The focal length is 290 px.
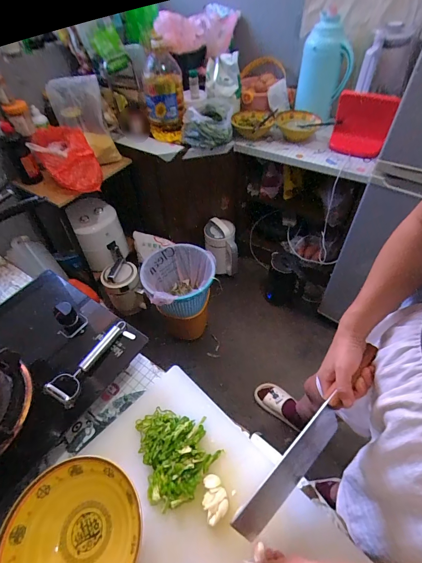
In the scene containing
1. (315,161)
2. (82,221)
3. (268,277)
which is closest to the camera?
(315,161)

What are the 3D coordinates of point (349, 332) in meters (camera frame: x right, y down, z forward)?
(0.207, 0.077, 0.440)

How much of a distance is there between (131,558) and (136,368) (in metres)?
0.31

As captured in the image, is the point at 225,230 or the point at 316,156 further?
the point at 225,230

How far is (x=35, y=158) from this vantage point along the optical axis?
1.17m

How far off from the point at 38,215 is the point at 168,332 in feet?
2.50

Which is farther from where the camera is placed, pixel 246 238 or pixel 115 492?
pixel 246 238

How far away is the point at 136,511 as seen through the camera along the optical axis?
41.8cm

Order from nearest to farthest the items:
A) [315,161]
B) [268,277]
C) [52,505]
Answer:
[52,505] → [315,161] → [268,277]

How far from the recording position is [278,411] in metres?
1.17

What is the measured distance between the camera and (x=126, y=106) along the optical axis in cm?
137.8

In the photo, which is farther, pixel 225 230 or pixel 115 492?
pixel 225 230

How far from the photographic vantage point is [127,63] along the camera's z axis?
1244 mm

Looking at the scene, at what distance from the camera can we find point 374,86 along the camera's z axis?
45.95 inches

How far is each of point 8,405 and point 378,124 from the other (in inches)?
59.83

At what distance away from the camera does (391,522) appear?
0.43 m

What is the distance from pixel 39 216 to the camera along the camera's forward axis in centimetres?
126.4

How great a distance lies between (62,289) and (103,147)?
900 millimetres

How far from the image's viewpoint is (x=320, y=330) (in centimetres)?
145.4

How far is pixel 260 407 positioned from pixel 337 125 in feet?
3.97

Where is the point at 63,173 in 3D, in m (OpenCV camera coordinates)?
(-0.588, -0.429, 1.171)

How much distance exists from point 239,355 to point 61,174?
1.10 meters

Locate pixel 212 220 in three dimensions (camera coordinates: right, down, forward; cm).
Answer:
(0.6, -32.7, 156.9)
